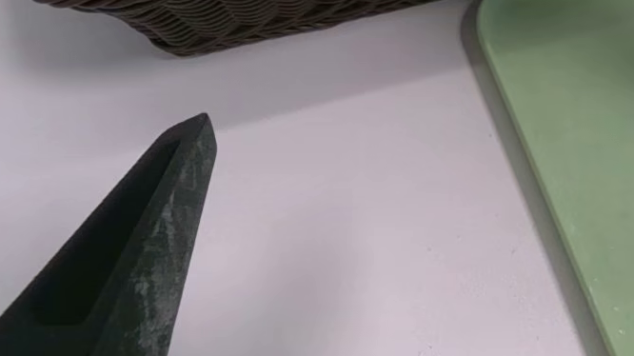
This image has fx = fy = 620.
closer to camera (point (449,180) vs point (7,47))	Point (449,180).
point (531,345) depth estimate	263 mm.
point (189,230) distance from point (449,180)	209 mm.
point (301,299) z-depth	287 mm.
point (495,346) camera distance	265 mm.
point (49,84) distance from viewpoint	356 mm.
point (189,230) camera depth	111 mm.
